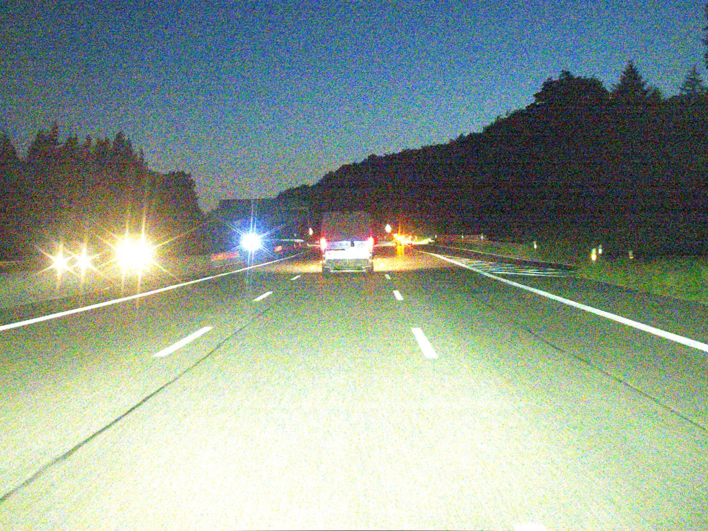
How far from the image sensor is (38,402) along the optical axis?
14395mm

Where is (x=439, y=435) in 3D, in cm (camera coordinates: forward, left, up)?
(1227, -69, -136)

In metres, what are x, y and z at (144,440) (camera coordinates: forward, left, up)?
(11.74, 1.63, -1.34)

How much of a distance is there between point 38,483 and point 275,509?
1.85 meters

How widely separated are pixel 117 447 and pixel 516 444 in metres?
3.05

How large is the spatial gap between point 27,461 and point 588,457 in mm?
4004

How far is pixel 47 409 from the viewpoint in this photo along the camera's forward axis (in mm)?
13905

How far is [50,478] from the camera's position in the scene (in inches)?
387

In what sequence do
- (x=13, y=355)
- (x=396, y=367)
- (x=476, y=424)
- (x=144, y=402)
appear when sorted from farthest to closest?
(x=13, y=355) → (x=396, y=367) → (x=144, y=402) → (x=476, y=424)

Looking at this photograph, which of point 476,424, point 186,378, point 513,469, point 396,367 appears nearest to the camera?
point 513,469

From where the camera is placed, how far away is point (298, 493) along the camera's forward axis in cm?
937

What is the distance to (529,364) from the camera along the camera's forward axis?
1892cm

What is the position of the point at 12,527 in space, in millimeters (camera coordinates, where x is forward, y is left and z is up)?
(8274, 1864, -1419)

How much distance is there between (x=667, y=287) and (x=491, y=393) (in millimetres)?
25589

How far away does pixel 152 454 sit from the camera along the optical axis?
11.0 m

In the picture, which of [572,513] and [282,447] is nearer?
[572,513]

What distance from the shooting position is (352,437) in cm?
1200

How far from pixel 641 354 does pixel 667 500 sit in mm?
11309

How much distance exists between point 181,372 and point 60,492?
8345 millimetres

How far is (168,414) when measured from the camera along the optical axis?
533 inches

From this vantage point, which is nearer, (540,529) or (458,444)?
(540,529)

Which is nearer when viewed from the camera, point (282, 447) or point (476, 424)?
point (282, 447)

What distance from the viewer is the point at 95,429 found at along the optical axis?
489 inches
